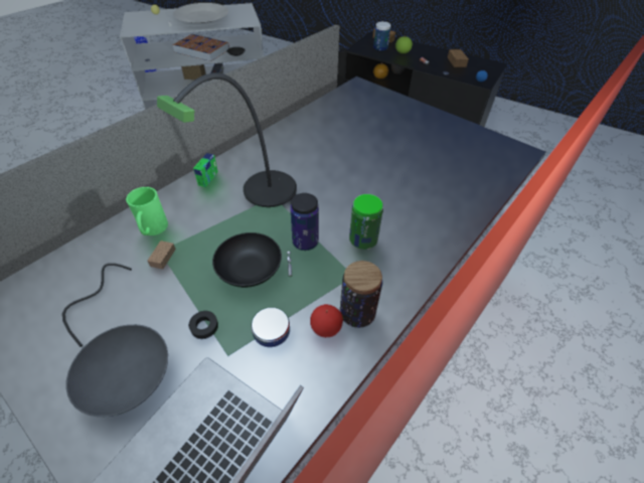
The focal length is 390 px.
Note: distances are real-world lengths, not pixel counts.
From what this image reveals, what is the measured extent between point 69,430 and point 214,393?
0.896ft

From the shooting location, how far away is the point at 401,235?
1.09 m

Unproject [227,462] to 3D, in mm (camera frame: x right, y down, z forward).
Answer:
(-168, 395, 705)

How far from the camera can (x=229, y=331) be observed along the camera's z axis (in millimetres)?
891

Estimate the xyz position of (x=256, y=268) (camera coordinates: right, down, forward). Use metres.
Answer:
(-0.168, 0.068, 1.006)

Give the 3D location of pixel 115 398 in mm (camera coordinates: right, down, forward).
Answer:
(-411, 313, 784)

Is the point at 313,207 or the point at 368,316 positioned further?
the point at 313,207

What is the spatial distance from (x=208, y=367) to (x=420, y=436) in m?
0.88

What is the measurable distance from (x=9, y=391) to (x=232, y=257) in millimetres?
529

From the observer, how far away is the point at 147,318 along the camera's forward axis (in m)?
0.91

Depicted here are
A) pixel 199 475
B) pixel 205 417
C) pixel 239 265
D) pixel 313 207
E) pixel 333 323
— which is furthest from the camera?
pixel 239 265

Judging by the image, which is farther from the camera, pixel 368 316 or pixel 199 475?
pixel 368 316

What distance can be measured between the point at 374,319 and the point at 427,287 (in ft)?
0.55

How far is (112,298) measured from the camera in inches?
37.23

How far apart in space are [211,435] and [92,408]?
9.37 inches

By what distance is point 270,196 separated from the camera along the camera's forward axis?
3.827 ft

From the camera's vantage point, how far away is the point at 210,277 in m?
0.99

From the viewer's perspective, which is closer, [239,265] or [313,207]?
[313,207]

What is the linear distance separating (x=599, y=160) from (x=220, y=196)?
237.9 centimetres

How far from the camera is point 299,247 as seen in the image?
1.04 m

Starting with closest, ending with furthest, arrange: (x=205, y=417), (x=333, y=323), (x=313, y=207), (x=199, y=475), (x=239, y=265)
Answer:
1. (x=199, y=475)
2. (x=205, y=417)
3. (x=333, y=323)
4. (x=313, y=207)
5. (x=239, y=265)

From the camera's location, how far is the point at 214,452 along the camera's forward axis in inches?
28.20

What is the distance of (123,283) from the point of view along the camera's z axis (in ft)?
3.20
